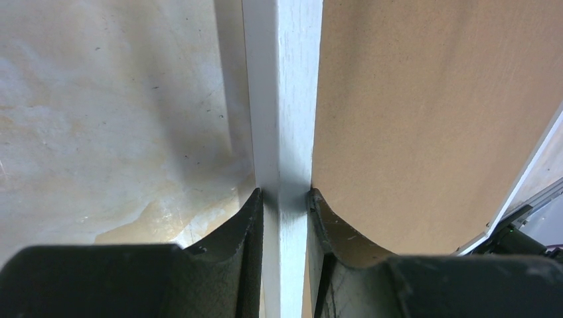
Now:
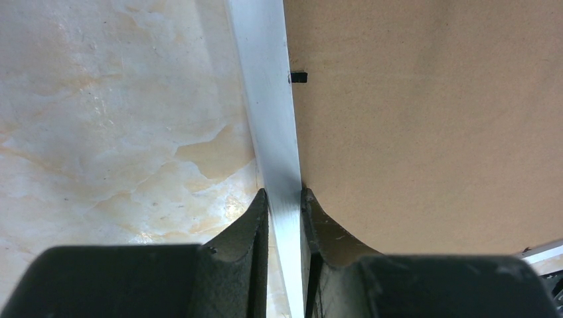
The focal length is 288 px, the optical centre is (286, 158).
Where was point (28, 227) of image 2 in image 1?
out of view
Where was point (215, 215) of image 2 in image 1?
hidden
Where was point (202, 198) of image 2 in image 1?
hidden
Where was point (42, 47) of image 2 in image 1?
out of view
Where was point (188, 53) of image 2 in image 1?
[91, 141]
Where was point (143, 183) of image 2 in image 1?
hidden
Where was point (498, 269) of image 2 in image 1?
on the gripper
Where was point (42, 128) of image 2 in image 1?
out of view
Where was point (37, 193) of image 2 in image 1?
out of view
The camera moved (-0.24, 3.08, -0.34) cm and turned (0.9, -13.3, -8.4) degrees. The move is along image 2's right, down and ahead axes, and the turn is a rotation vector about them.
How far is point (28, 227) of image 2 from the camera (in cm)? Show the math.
Match in image 1: out of view, so can't triangulate
Estimated depth ≈ 14.4 cm
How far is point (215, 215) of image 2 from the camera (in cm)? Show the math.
Match in image 1: hidden, so can't triangulate
Estimated depth ≈ 17.1 cm
